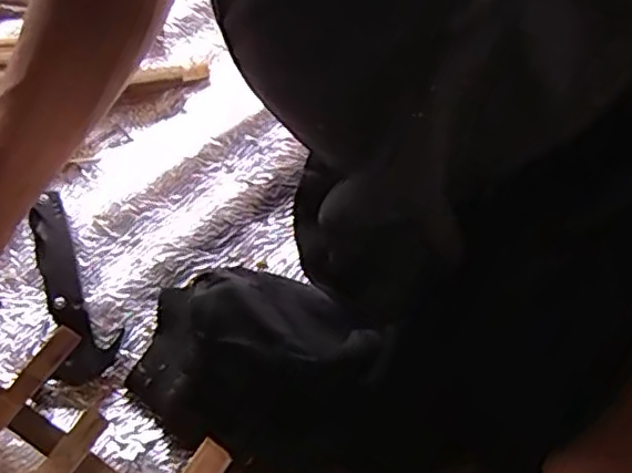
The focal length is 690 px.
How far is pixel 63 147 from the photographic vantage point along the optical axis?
42.9cm

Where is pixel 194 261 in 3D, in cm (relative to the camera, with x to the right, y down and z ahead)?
(-9.8, 1.9, 53.4)

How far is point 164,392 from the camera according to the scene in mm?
453

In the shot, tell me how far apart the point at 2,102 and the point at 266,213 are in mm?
231

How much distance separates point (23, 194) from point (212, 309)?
143 mm

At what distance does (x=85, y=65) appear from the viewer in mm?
419

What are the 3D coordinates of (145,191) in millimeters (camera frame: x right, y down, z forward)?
(-147, -39, 568)

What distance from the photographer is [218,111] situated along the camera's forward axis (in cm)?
64.5

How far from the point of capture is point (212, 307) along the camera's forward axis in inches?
17.66

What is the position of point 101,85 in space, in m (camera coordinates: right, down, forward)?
(-0.141, -0.098, 0.429)

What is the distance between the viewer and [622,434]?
13.35 inches

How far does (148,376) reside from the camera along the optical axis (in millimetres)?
469

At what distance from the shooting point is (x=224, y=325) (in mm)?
439

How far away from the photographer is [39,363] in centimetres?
41.7
